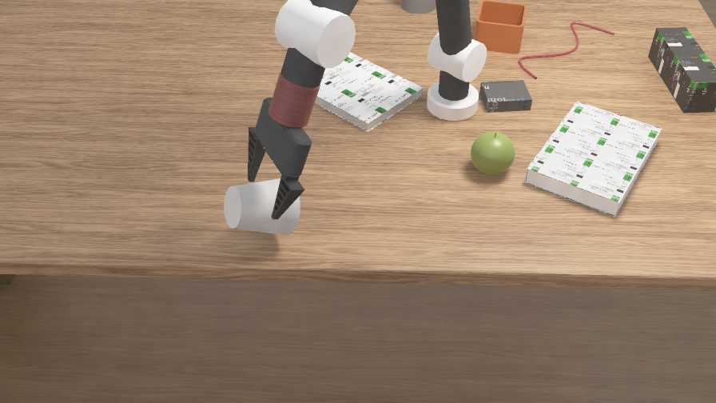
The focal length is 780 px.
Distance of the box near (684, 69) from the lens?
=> Somewhere near 1.48 m.
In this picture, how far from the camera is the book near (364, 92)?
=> It's roughly 1.51 m from the lens.
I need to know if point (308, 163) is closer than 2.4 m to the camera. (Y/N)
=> Y
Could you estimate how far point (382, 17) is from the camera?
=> Roughly 1.76 m from the viewpoint.
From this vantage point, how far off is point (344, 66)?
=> I'd estimate 1.57 m.
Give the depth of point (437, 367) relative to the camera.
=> About 2.07 m.
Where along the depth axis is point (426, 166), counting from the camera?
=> I'd estimate 1.37 m.
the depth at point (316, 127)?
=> Depth: 1.46 m.
